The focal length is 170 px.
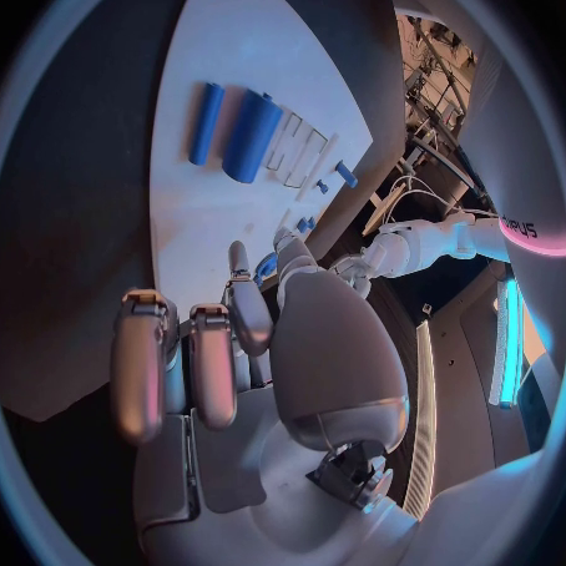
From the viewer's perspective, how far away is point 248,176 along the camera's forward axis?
0.132 meters

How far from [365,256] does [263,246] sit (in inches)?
11.12

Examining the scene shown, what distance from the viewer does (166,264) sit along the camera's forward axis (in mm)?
174

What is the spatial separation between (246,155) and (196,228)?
0.094m

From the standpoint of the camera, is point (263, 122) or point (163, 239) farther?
point (163, 239)

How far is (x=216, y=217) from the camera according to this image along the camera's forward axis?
184 millimetres

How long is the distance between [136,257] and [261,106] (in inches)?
6.33

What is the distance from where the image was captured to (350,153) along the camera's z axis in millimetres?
280

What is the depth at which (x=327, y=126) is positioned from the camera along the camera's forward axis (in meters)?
0.188

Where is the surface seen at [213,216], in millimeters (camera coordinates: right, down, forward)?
(-80, -63, 180)

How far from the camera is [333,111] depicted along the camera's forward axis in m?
0.173

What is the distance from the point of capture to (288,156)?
6.76 inches

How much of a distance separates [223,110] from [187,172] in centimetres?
5.1

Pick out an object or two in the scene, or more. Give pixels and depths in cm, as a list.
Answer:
- thick cylinder (251,136): 11.0 cm

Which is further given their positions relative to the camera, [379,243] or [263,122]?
[379,243]

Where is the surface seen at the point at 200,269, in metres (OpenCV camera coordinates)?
(-0.124, -0.016, 0.234)

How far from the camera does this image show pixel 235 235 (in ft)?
0.779

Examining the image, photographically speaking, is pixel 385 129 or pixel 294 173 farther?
pixel 385 129
